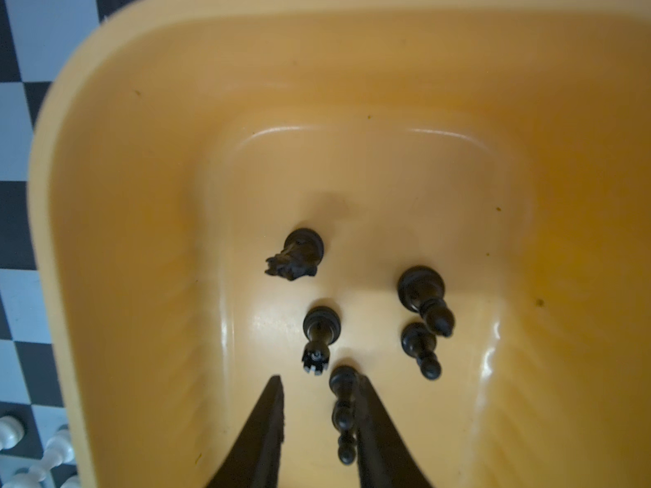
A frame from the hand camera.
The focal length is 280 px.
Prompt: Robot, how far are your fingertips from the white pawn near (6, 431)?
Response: 174 mm

